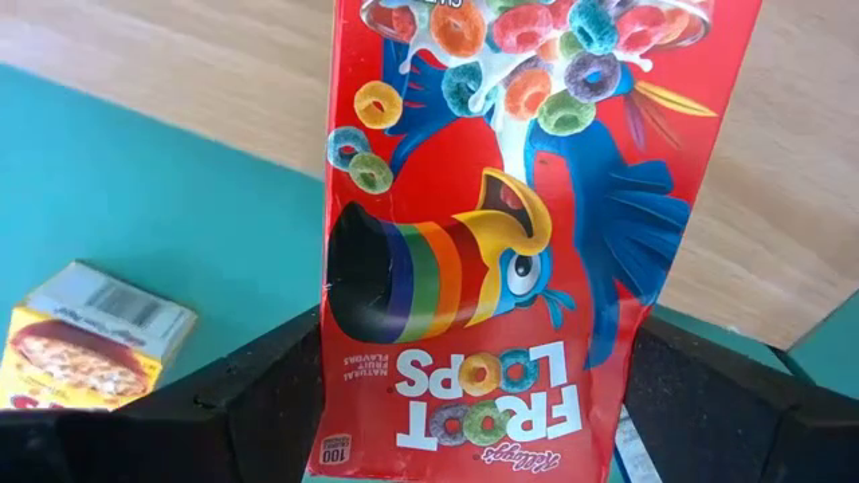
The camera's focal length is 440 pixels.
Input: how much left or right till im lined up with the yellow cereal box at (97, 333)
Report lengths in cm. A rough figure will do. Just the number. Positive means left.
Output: +18
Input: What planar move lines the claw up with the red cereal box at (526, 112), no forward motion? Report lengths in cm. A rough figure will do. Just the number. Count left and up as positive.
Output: [-1, +5]
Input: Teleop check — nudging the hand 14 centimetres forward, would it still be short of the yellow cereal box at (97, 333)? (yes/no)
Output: No.
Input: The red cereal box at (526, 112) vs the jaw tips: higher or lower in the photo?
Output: Higher.
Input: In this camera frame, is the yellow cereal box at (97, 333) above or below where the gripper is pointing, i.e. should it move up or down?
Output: down
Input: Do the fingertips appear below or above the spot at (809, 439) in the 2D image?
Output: Above.
